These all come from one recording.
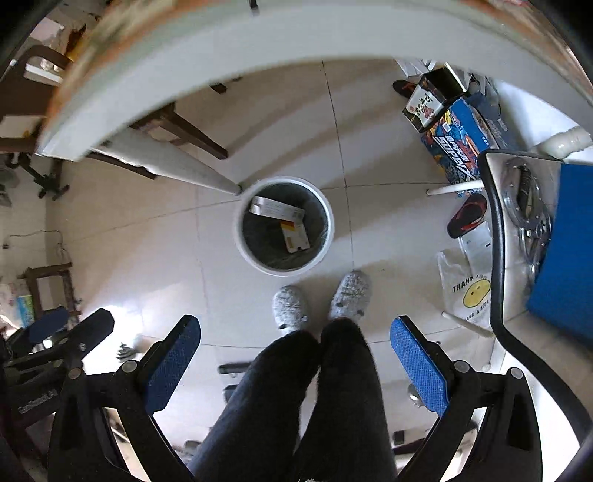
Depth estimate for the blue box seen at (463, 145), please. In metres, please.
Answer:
0.499
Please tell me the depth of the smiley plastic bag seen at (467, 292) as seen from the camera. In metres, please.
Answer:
0.630
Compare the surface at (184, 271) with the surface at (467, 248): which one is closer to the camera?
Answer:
surface at (467, 248)
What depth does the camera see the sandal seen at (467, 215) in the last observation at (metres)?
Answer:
0.683
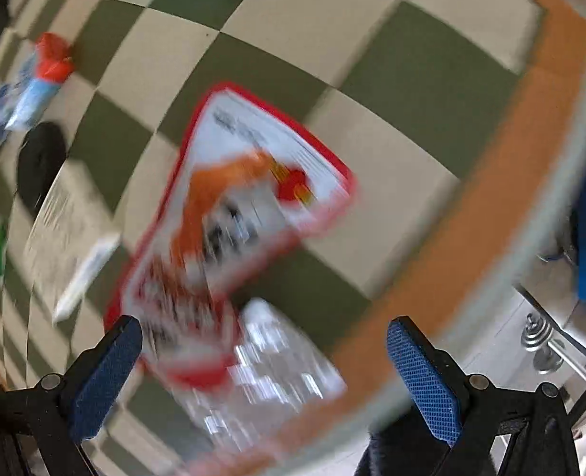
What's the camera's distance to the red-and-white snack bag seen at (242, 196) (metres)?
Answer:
0.160
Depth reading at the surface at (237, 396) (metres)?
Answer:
0.176
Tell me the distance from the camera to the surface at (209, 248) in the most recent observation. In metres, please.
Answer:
0.168
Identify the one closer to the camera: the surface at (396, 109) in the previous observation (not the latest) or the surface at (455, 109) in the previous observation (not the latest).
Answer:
surface at (455, 109) in the previous observation (not the latest)
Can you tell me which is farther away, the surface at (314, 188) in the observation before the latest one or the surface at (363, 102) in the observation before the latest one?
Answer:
surface at (363, 102) in the observation before the latest one
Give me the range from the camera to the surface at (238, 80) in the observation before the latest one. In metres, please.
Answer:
0.785
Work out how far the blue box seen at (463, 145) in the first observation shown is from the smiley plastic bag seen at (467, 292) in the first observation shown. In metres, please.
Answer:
0.494
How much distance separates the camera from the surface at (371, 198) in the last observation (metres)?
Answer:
0.150
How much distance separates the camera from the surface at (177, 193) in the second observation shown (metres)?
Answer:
0.170
